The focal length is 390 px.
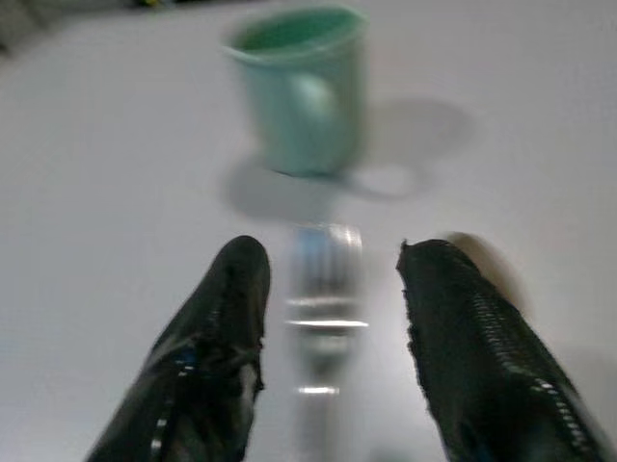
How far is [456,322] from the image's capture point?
68mm

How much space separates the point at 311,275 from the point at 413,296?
0.124 metres

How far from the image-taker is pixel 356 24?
0.758 ft

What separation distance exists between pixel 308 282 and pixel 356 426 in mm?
75

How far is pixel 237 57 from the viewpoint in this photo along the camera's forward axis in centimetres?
21.7

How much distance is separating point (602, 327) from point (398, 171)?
5.50 inches

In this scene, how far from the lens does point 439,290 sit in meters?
0.075

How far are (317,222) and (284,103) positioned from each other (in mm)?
72

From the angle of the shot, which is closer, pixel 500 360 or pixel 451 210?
pixel 500 360

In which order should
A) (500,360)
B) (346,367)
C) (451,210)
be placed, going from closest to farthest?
(500,360), (346,367), (451,210)

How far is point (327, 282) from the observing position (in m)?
0.205

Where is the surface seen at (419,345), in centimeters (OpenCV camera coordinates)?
(2.4, 2.5, 8.3)

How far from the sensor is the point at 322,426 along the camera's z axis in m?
0.157

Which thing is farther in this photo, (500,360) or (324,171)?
(324,171)

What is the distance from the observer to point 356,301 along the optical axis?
0.638ft

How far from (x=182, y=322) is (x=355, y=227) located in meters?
0.171

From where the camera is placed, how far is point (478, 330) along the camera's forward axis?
0.064m

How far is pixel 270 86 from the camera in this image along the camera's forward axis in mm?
216

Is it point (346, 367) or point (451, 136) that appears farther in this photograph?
point (451, 136)

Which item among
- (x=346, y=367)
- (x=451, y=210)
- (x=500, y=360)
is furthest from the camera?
(x=451, y=210)

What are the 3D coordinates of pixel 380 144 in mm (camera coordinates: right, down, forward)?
(53, -60, 285)

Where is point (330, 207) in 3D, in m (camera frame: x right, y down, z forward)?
(0.014, -0.012, 0.246)

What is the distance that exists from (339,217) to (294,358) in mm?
93
